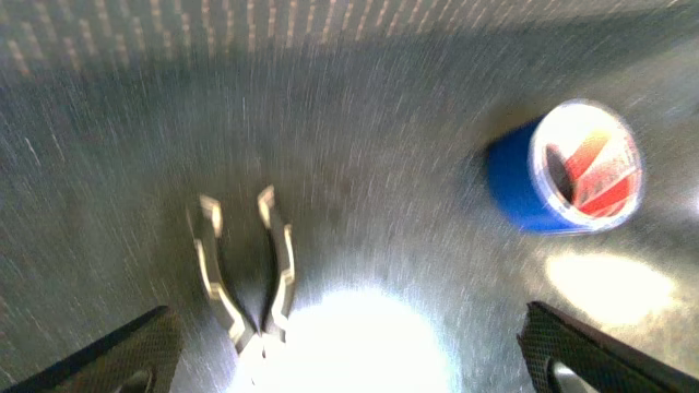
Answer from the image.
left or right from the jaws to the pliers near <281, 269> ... Left.
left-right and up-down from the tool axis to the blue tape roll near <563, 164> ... 7.5 inches right, then 1.7 inches down.
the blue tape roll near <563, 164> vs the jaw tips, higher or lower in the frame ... Higher.
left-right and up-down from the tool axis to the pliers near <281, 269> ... 1.9 inches left, then 3.0 inches down.
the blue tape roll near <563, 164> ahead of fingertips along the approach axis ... 9.8 inches.
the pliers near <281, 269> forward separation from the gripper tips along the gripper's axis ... 4.7 inches.
